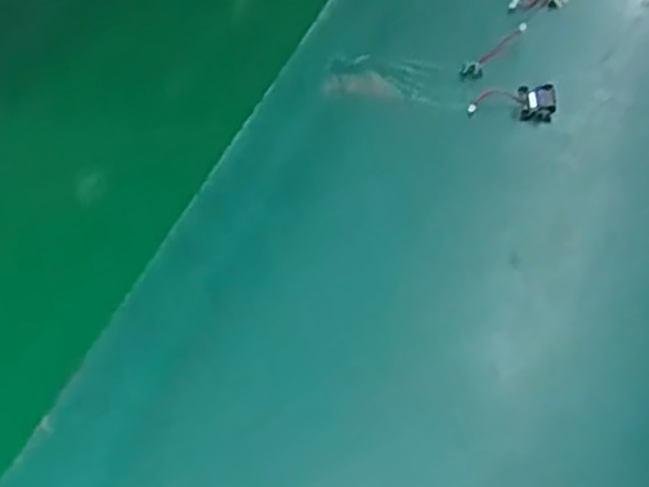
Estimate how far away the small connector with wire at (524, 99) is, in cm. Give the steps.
Opposite edges: (467, 104), (557, 104)
True size ~ 6.3 cm
Apparent size = 557 - 467 = 90 px
Focal length ~ 860 px
Distance = focal length * true size / apparent size = 860 * 6.3 / 90 = 60.2 cm
